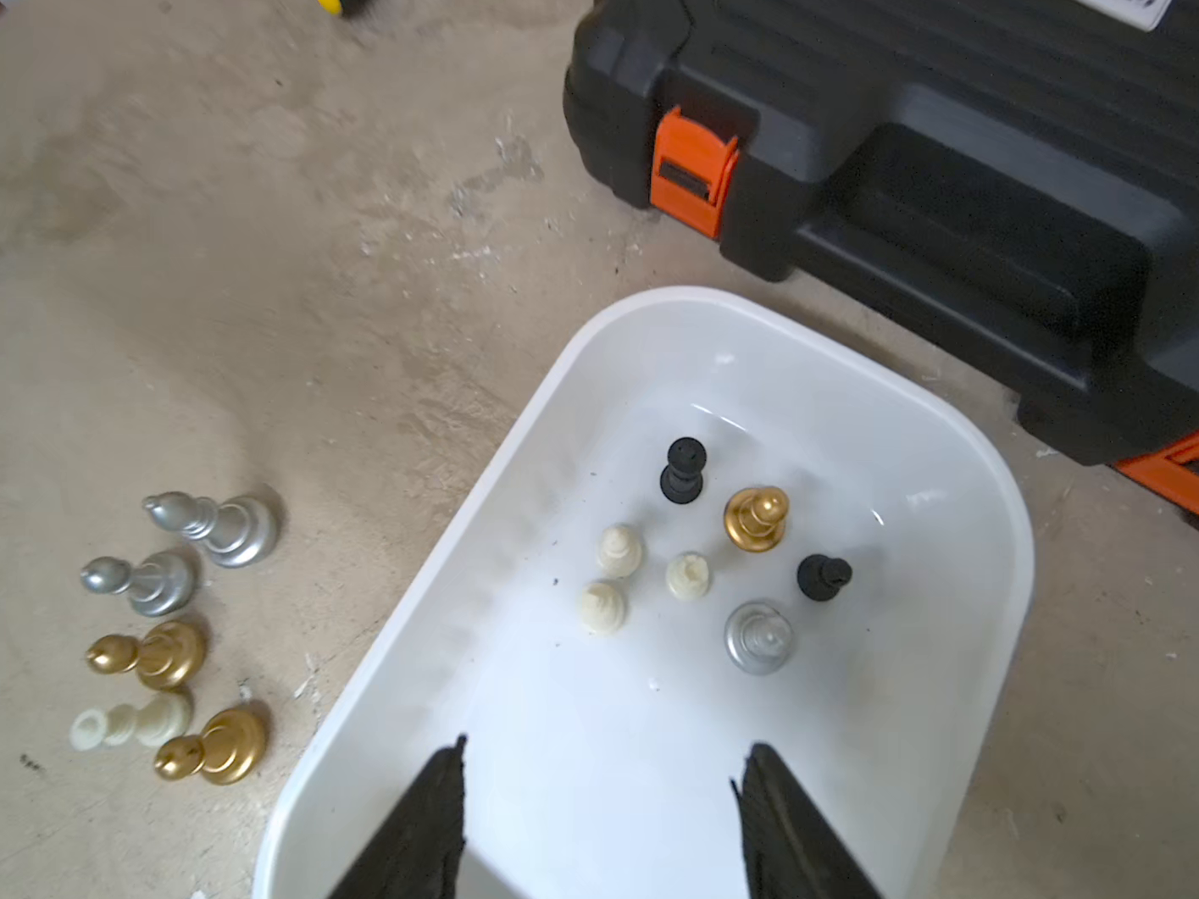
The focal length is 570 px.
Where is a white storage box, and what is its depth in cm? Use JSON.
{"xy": [405, 617], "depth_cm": 17.7}
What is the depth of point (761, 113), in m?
0.218
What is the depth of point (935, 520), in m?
0.213
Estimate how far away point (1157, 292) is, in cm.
19.4
